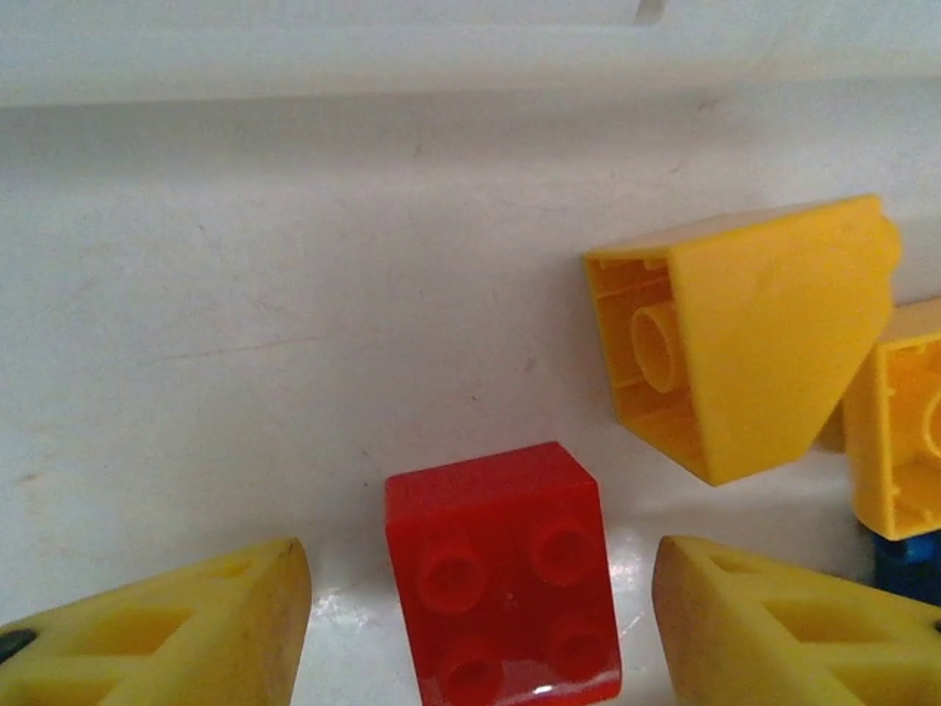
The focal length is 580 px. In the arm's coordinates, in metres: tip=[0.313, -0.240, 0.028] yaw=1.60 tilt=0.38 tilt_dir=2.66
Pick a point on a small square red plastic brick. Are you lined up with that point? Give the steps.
Small square red plastic brick: pixel (500, 567)
Spot straight below the gripper: (480, 567)
Offset right in the picture ≈ 0.001 m
Offset up in the picture ≈ 0.005 m
Picture right, in the arm's axes = (cos(yaw), sin(yaw)) = (cos(1.60), sin(1.60)) = (-0.029, 1.000)
Picture up, in the arm's axes = (-sin(yaw), cos(yaw)) = (-1.000, -0.029)
Move = offset right × picture right + offset up × picture up = 0.001 × (-0.029, 1.000) + 0.005 × (-1.000, -0.029) = (-0.005, 0.001) m
New position = tip + move = (0.313, -0.240) + (-0.005, 0.001) = (0.308, -0.239) m
Length of the move = √((-0.005)² + 0.001²) = 0.005 m
Lined up (within 0.02 m)? 0.005 < 0.02, so yes
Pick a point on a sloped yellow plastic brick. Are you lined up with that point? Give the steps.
Sloped yellow plastic brick: pixel (750, 331)
Spot straight below the gripper: (480, 567)
Offset right in the picture ≈ 0.030 m
Offset up in the picture ≈ 0.039 m
Picture right, in the arm's axes = (cos(yaw), sin(yaw)) = (cos(1.60), sin(1.60)) = (-0.029, 1.000)
Picture up, in the arm's axes = (-sin(yaw), cos(yaw)) = (-1.000, -0.029)
Move = offset right × picture right + offset up × picture up = 0.030 × (-0.029, 1.000) + 0.039 × (-1.000, -0.029) = (-0.040, 0.029) m
New position = tip + move = (0.313, -0.240) + (-0.040, 0.029) = (0.273, -0.211) m
Length of the move = √((-0.040)² + 0.029²) = 0.049 m
Lined up (within 0.02 m)? 0.049 ≥ 0.02, so no
